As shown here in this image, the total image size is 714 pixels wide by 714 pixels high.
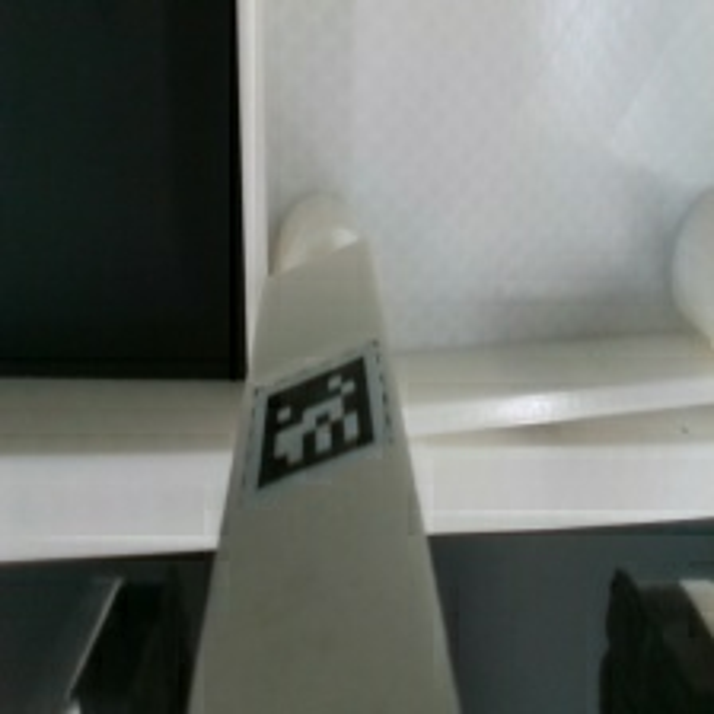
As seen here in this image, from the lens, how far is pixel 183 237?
0.564ft

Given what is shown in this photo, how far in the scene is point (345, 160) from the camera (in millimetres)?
177

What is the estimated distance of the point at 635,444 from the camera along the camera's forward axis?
0.637 ft

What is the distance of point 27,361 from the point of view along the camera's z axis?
0.170 m

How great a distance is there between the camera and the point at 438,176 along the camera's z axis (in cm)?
18.5

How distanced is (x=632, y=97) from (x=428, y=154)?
8.1 centimetres

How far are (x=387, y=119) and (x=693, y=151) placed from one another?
0.415 feet

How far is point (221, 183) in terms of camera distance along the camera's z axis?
0.171 m

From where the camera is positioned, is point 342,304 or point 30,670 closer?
point 342,304

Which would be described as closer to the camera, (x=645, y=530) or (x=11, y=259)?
(x=11, y=259)

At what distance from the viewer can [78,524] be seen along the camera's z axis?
5.94 inches

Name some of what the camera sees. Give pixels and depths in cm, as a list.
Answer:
- tabletop (479,160): 18.7 cm

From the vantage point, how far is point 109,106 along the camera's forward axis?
0.159 meters

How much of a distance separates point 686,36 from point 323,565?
19.3 centimetres

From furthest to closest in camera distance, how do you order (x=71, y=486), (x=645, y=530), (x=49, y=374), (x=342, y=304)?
(x=645, y=530) > (x=49, y=374) > (x=71, y=486) > (x=342, y=304)

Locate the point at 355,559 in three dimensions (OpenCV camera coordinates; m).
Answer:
(-0.001, 0.018, 0.076)

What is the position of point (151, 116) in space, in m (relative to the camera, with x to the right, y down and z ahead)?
(-0.067, -0.042, 0.162)

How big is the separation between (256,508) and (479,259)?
0.429 ft
